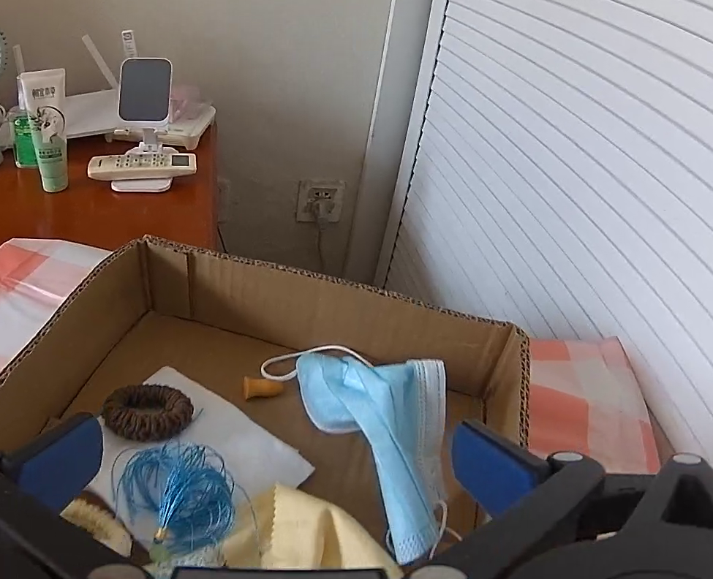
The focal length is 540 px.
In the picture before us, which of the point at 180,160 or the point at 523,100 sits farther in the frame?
the point at 180,160

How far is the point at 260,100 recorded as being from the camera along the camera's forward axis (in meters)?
0.870

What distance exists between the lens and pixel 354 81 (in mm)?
886

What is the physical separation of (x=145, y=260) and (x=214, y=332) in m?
0.068

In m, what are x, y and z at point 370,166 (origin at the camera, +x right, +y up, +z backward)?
(0.028, 0.225, -0.983)

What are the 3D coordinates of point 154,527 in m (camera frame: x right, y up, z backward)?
(-0.093, -0.114, -0.229)

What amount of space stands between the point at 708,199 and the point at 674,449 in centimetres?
19.2

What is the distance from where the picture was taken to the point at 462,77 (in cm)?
73.2

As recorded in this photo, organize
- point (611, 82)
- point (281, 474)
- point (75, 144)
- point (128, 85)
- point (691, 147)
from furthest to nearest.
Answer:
1. point (75, 144)
2. point (128, 85)
3. point (611, 82)
4. point (691, 147)
5. point (281, 474)

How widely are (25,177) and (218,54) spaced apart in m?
0.370

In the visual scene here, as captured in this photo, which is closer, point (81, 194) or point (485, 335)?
point (485, 335)

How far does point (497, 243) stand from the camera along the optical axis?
2.188 ft

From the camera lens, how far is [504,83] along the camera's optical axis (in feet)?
2.053

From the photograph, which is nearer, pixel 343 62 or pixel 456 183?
pixel 456 183

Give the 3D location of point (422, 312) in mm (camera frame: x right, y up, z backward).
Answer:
(40, -14, -326)

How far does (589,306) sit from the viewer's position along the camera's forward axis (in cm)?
49.3

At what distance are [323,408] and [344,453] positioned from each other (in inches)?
1.53

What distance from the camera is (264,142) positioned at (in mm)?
921

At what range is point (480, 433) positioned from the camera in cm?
12.0

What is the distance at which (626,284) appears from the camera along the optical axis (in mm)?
441

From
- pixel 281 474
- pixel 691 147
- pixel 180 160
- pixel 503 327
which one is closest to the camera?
pixel 281 474

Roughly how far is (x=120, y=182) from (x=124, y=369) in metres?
0.376

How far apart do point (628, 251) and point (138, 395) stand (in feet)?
1.325
